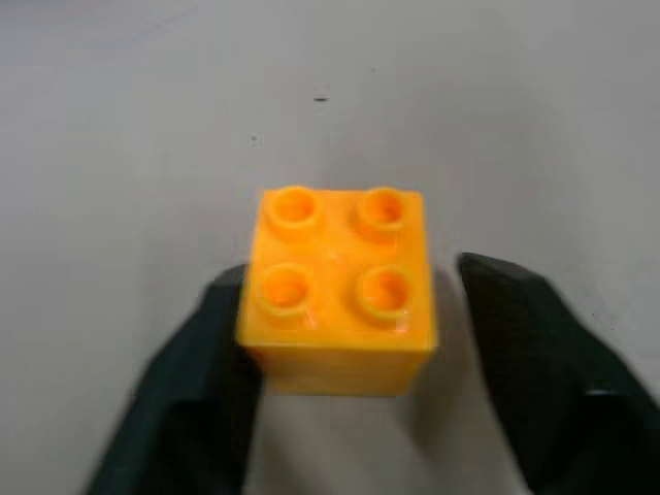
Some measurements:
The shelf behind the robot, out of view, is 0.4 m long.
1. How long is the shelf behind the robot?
The shelf behind the robot is 0.4 m long.
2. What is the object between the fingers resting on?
A plain, flat, light surface
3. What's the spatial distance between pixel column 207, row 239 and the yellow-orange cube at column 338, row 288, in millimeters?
approximately 56 mm
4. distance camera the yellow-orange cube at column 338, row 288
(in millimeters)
approximately 73 mm
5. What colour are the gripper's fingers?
Black or very dark
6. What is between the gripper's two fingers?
A toy building block with four studs
